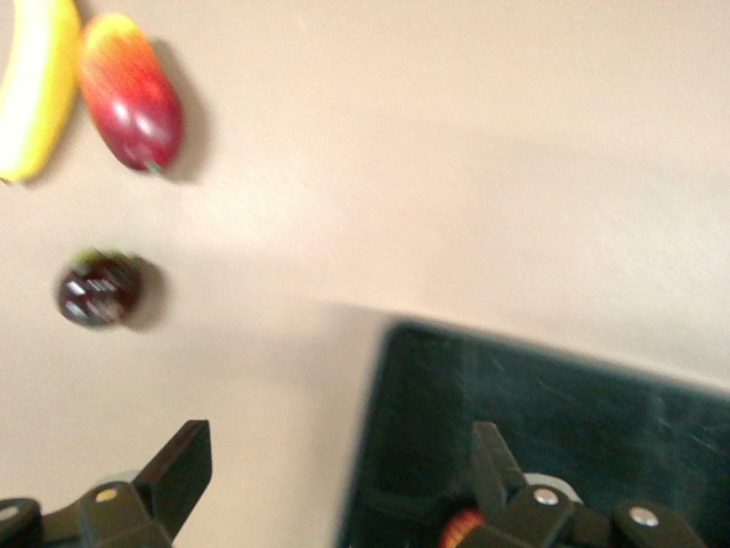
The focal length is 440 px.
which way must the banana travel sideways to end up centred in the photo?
right
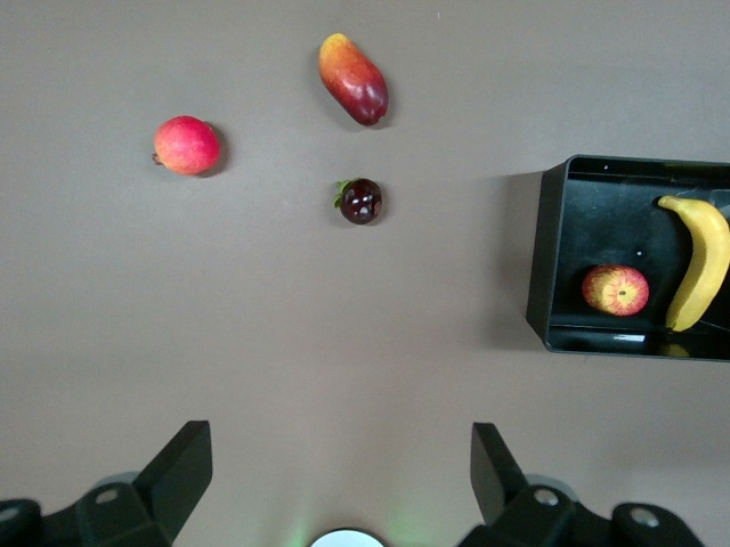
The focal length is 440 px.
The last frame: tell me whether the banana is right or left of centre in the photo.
right
